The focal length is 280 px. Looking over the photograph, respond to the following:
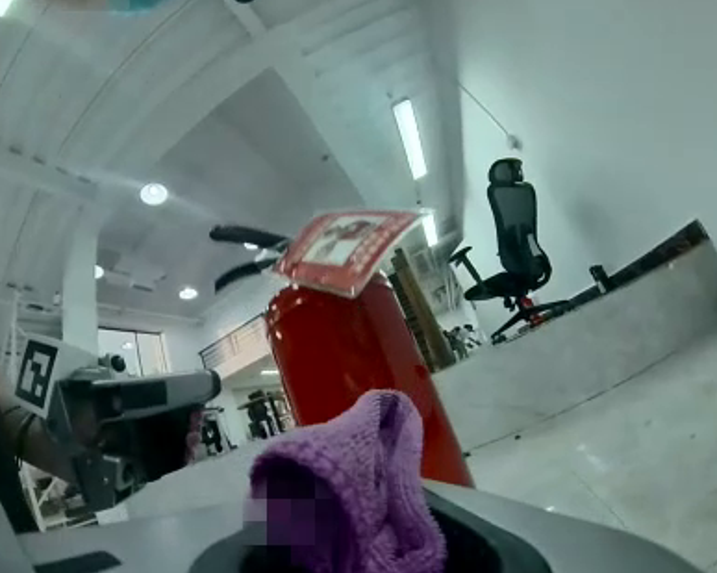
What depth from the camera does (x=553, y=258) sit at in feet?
6.836

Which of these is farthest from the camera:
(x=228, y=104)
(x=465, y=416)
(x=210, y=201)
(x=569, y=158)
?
(x=210, y=201)

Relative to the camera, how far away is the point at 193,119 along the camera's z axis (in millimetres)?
1906

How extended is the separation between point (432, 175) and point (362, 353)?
14.083 ft

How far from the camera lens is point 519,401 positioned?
0.736 meters

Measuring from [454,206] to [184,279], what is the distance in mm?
6603

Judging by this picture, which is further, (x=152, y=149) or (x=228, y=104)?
(x=228, y=104)

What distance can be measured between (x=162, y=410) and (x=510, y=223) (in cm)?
191.8

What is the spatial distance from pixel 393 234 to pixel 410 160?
324.7cm

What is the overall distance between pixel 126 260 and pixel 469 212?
6.875 meters

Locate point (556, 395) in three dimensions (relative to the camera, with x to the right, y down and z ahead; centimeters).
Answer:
(61.6, 31.9, 70.0)

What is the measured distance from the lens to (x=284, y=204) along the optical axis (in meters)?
6.171

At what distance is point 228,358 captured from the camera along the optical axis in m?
6.969

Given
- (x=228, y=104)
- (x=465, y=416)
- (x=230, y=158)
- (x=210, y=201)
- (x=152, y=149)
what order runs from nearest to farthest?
(x=465, y=416)
(x=152, y=149)
(x=228, y=104)
(x=230, y=158)
(x=210, y=201)

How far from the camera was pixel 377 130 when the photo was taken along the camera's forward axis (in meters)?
2.998

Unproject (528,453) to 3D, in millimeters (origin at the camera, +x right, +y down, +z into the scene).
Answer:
(419, 396, 534)

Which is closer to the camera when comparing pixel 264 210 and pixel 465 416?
pixel 465 416

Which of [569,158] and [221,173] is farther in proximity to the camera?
[221,173]

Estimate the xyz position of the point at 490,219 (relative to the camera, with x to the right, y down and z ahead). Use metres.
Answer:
(1.593, -0.864, 3.269)

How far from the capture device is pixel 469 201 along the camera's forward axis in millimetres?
3764

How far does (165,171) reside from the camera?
168.60 inches

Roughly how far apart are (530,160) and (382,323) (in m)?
2.224

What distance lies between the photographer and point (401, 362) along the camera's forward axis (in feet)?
0.652
